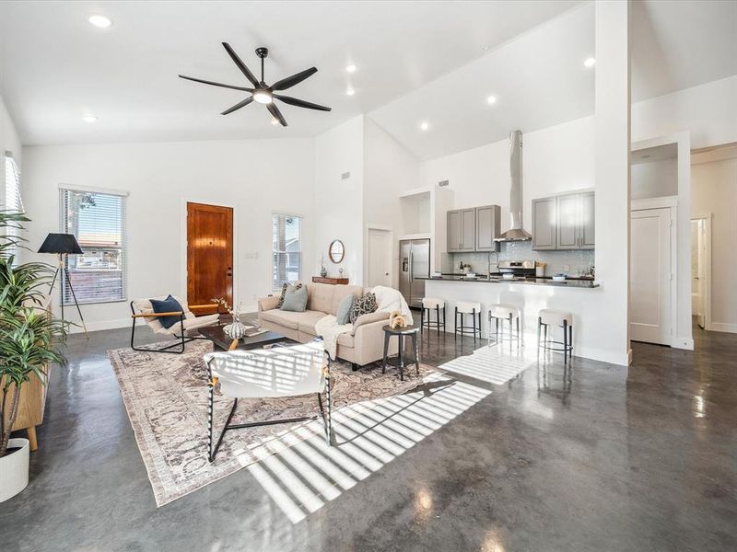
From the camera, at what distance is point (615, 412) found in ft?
9.16

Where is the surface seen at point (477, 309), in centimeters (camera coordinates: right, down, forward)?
(172, 53, 534)

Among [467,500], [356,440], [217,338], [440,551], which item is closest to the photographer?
[440,551]

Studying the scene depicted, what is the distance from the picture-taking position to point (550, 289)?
4.70 metres

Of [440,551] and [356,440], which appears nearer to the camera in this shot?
[440,551]

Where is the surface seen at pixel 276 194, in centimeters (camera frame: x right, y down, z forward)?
(-221, -196, 814)

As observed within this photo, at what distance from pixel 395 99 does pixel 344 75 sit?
170 centimetres

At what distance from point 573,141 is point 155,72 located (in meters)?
6.98

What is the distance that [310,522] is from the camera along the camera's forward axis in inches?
64.0

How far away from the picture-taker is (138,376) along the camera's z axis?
3.58 m

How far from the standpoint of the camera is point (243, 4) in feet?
11.2

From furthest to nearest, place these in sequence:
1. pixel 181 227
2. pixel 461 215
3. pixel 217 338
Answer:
pixel 461 215
pixel 181 227
pixel 217 338

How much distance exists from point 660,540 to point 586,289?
330cm

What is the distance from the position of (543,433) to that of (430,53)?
553 centimetres

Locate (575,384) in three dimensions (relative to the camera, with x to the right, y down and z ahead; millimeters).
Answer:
(2100, 1099, 3434)

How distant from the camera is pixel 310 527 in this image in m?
1.59

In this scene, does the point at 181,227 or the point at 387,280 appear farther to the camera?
the point at 387,280

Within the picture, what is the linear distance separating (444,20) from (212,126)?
14.1 ft

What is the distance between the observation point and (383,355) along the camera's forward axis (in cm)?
379

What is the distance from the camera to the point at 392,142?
8.35m

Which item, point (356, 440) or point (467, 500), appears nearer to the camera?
point (467, 500)

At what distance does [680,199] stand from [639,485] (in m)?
4.73

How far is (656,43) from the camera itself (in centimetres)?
465
